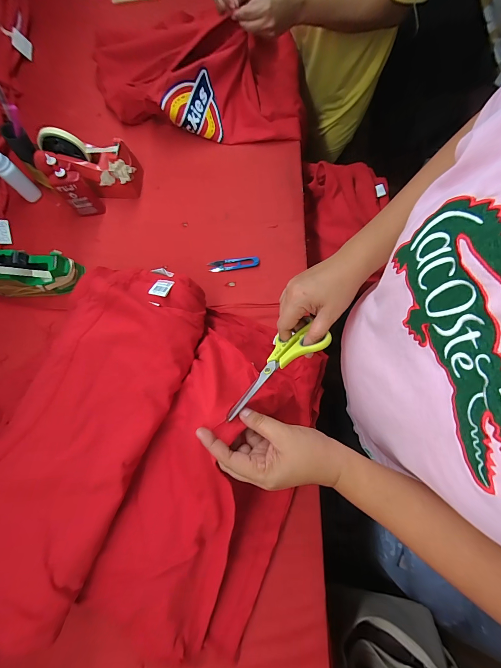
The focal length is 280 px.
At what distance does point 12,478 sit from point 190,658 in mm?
372

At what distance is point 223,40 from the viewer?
0.599 metres

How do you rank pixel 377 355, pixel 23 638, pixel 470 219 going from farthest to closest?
pixel 23 638, pixel 377 355, pixel 470 219

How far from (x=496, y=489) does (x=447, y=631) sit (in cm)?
84.3

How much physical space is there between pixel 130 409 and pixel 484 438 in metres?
0.410

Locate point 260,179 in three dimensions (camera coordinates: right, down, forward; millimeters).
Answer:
(22, -349, 645)

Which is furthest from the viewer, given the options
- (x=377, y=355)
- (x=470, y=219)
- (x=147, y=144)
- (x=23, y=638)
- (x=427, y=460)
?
(x=147, y=144)

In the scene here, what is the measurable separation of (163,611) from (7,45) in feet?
3.939

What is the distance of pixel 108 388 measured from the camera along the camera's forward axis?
0.417 metres

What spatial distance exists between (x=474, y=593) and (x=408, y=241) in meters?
0.320

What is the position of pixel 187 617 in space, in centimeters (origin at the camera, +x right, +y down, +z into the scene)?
(-9.2, 41.5, 41.6)

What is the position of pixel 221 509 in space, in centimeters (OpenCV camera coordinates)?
(-4.3, 26.1, 42.2)

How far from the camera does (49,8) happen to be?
72.5cm

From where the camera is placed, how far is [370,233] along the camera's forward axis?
1.197 feet

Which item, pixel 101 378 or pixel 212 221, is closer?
pixel 101 378

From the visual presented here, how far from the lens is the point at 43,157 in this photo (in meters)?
0.519

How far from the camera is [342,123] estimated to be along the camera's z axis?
2.876 feet

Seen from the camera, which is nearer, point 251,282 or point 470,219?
point 470,219

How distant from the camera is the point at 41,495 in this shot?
0.395 m

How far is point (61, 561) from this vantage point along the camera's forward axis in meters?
0.372

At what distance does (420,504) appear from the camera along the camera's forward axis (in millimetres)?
281

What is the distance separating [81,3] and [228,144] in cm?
56.9

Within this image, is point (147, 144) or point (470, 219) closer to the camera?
point (470, 219)
